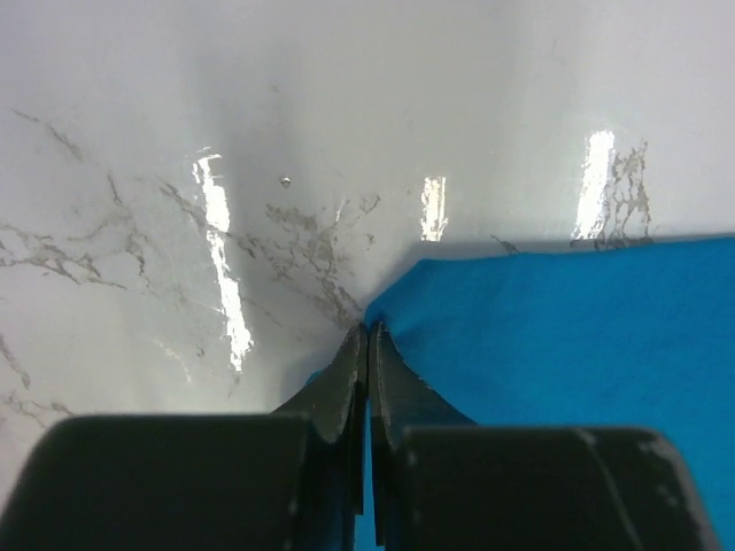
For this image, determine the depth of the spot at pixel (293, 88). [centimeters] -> I'd estimate 11.9 centimeters.
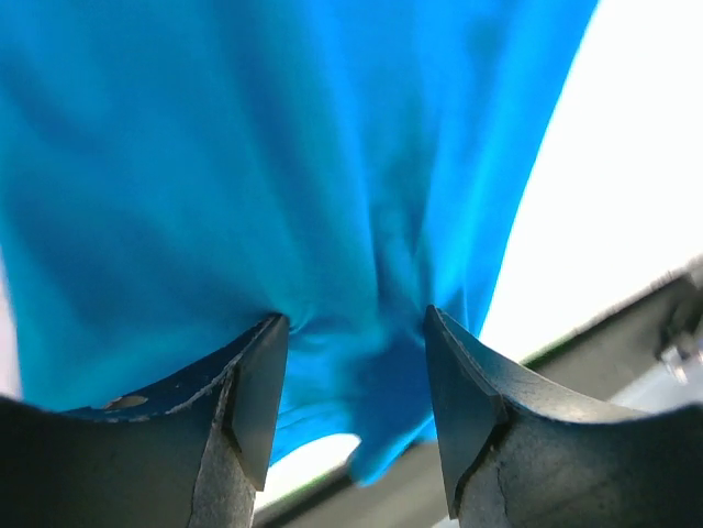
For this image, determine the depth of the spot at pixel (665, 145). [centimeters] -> I'd estimate 22.8 centimeters.
